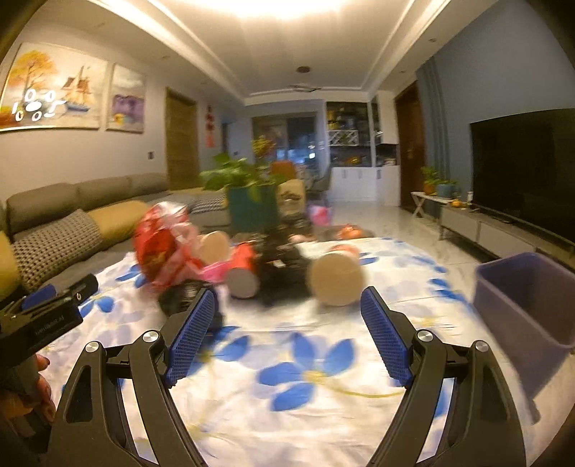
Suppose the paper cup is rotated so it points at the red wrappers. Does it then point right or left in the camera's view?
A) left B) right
A

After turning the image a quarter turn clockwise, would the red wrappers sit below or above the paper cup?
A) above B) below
A

